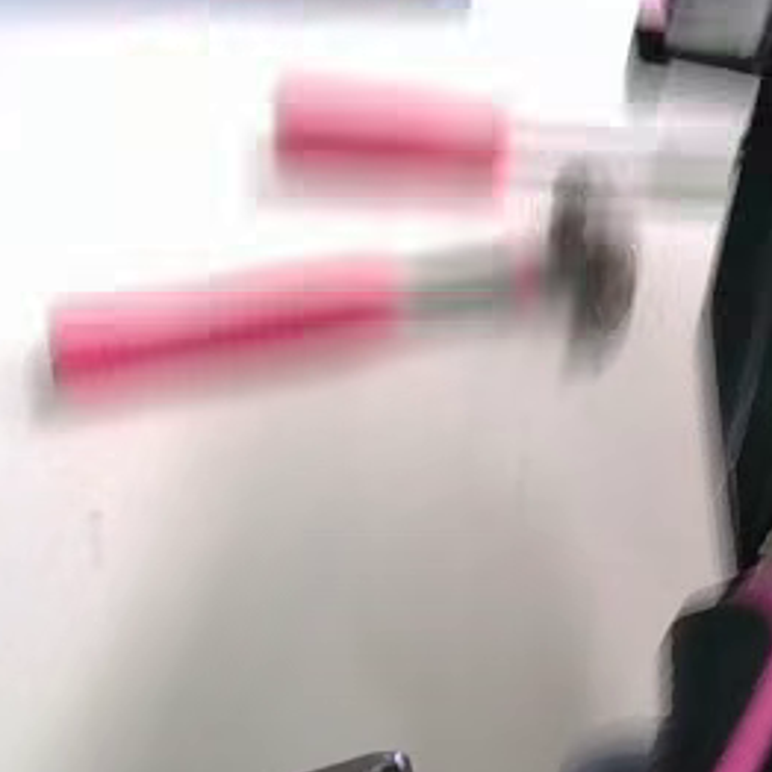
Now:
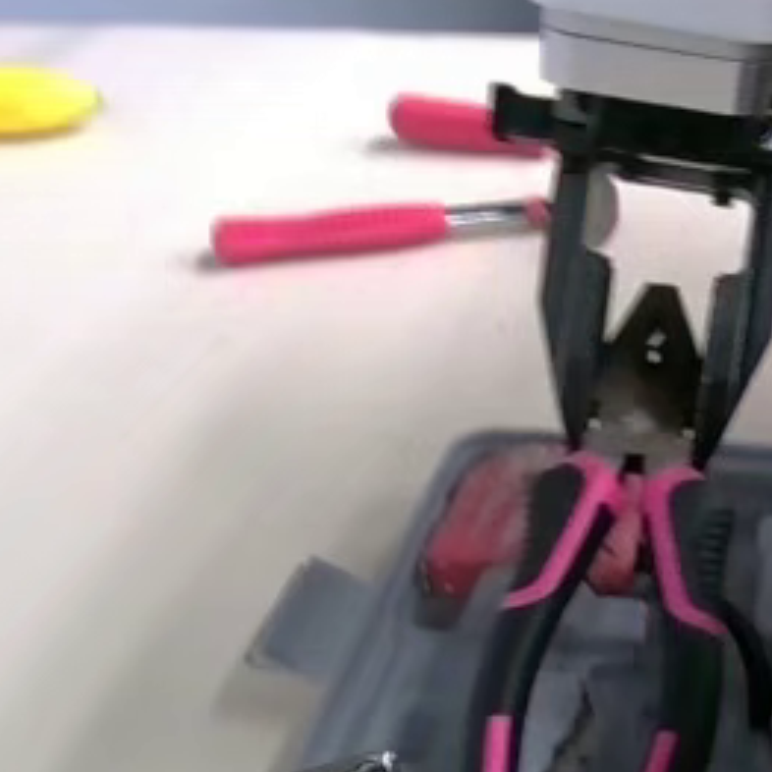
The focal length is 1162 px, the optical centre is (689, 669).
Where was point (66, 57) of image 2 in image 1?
out of view
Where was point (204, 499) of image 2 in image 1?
out of view
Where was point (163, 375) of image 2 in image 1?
[8, 613]
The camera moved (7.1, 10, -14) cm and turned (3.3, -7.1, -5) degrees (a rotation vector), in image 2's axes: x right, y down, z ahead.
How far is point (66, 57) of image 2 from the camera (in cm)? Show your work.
Match in image 1: out of view, so can't triangulate
Depth by eye: about 70.4 cm
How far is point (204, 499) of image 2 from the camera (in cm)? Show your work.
Match in image 1: out of view, so can't triangulate
Depth by eye: about 37.0 cm
